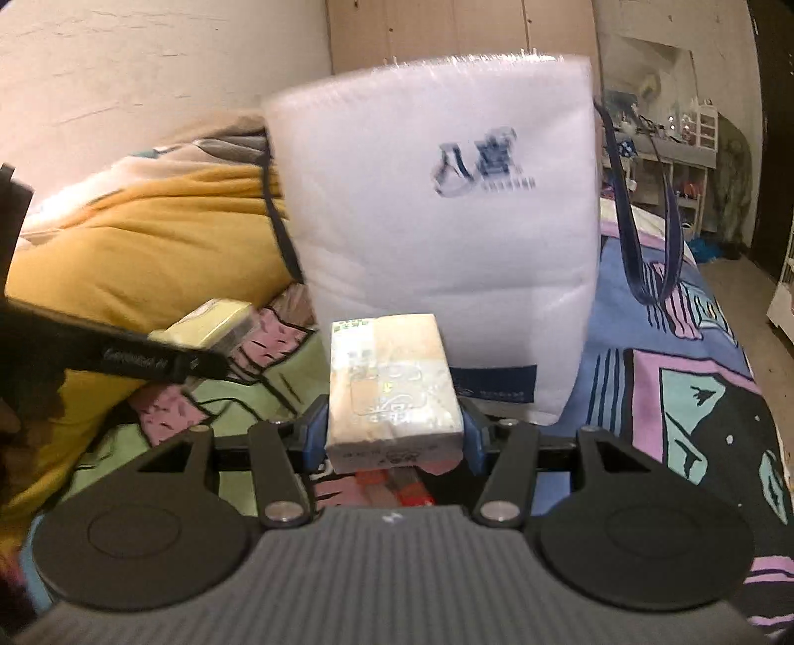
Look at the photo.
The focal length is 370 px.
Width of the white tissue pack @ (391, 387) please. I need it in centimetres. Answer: 4.3 centimetres
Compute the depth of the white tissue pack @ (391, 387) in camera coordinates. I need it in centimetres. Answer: 12.7 centimetres
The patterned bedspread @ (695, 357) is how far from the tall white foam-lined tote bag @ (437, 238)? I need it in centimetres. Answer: 35.8 centimetres
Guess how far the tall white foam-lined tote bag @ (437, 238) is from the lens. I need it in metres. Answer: 0.253 metres
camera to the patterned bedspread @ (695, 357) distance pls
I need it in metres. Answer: 0.331 metres
